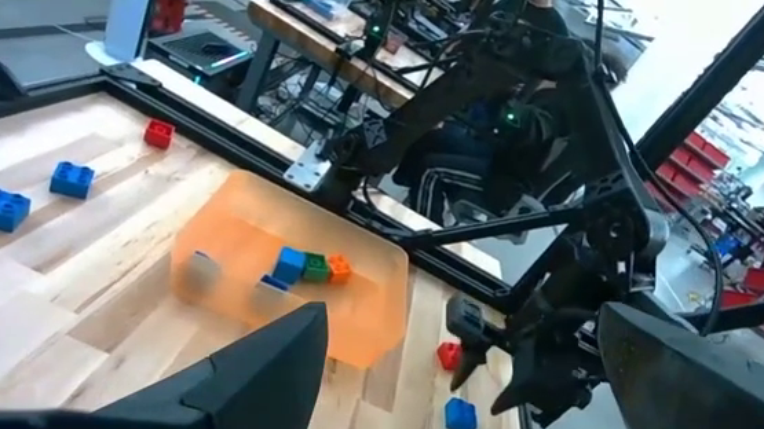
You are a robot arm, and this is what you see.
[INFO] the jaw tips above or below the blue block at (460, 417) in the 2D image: above
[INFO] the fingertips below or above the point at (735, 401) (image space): above
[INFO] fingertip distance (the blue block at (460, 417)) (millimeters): 448
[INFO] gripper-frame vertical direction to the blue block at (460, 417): down
